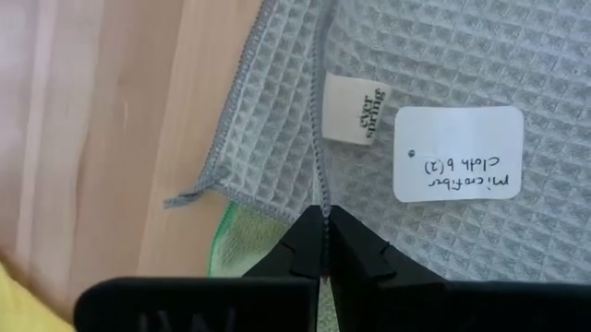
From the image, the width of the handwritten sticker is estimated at 45 millimeters.
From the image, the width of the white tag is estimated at 23 millimeters.
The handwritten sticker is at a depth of 110 millimeters.
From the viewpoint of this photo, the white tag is 117 millimeters away.
